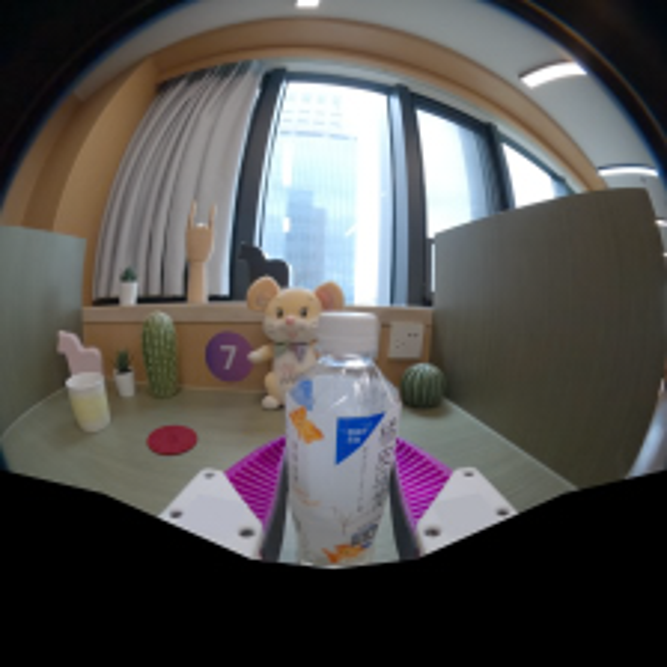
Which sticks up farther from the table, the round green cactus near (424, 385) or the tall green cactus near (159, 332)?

the tall green cactus

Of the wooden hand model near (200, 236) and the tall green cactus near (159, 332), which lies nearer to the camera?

the tall green cactus

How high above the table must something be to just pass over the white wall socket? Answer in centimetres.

16.1 centimetres

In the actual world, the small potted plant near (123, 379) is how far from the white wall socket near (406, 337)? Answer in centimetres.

67.4 centimetres

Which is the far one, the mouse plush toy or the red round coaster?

the mouse plush toy

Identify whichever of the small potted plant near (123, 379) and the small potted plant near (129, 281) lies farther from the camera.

the small potted plant near (129, 281)

